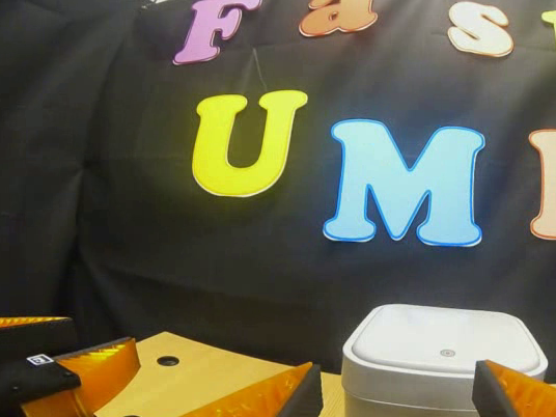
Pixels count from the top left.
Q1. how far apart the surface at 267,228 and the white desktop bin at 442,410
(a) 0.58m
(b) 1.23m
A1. a

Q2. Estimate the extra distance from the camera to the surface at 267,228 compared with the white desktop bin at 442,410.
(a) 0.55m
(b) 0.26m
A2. a

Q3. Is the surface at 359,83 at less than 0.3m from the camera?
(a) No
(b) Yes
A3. a

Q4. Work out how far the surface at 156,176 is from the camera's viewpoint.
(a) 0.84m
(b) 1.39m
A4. a

